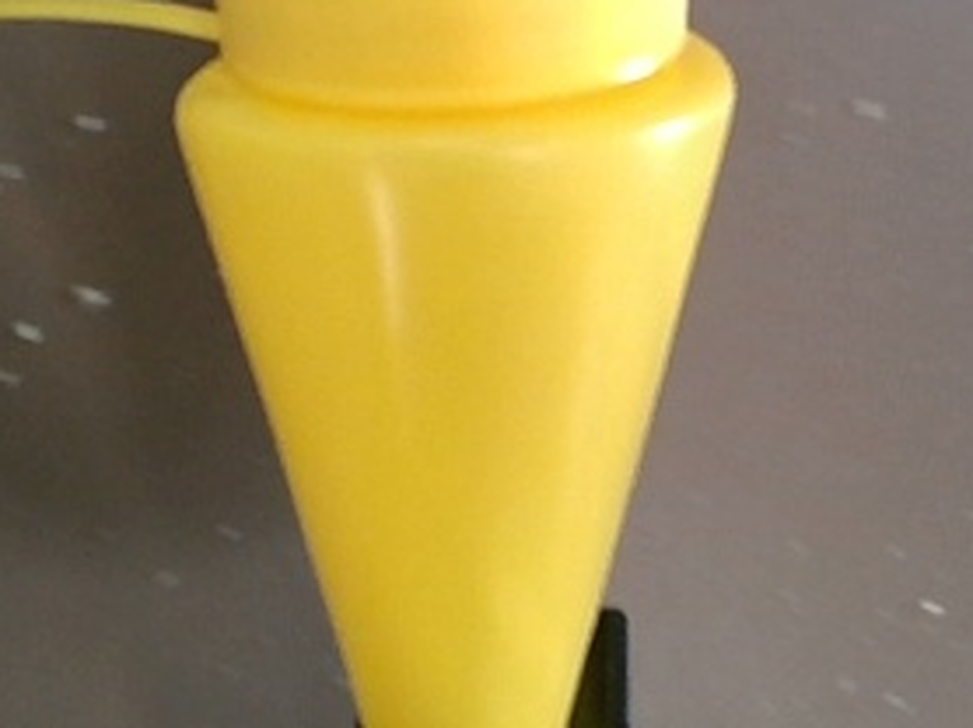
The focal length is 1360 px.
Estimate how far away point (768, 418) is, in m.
0.25
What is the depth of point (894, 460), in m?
0.26
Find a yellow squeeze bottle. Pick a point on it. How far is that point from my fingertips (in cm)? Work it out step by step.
Where the fingertips would meet: at (518, 691), depth ≈ 16.4 cm
Yellow squeeze bottle: at (453, 124), depth ≈ 10.3 cm
Forward = object depth − fingertip depth = 10.3 − 16.4 = -6.1 cm
Right of the fingertips ≈ -0.1 cm
Down from the fingertips ≈ -6.5 cm
Distance = √(forward² + right² + down²) = √((-6.1)² + (-0.1)² + (-6.5)²) = 8.9 cm
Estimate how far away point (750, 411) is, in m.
0.25
